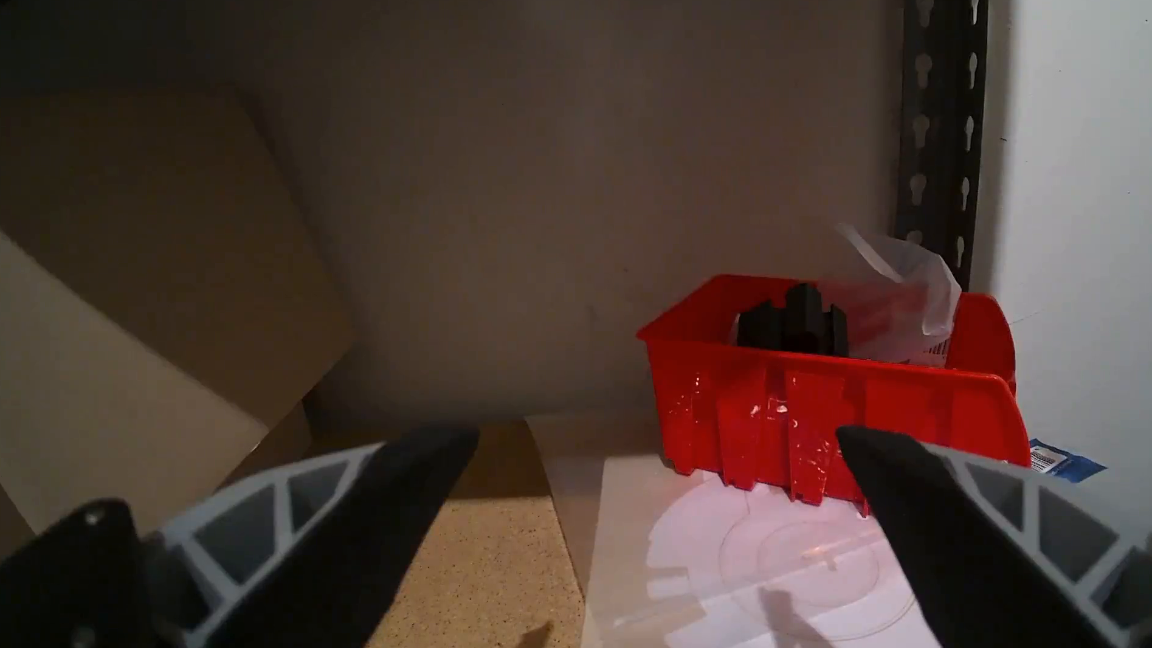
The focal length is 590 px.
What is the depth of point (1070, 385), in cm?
45.8
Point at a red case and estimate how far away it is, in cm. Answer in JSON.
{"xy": [740, 414], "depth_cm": 25.3}
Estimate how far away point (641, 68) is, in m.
0.364
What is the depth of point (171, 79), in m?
0.350
